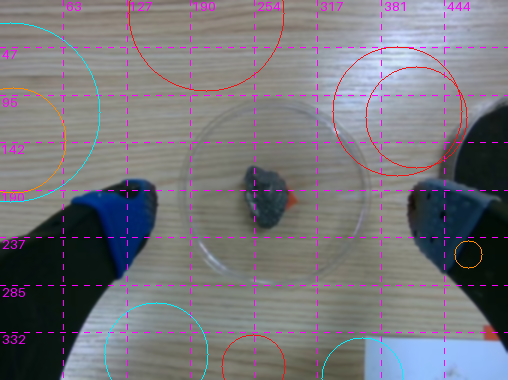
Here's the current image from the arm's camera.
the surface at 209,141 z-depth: 0.16 m
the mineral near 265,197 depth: 0.14 m
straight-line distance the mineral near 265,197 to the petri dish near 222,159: 0.03 m
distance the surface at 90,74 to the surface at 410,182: 0.17 m
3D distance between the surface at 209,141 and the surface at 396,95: 0.10 m
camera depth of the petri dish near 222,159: 0.16 m
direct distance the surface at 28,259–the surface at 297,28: 0.15 m
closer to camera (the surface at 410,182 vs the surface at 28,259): The surface at 28,259
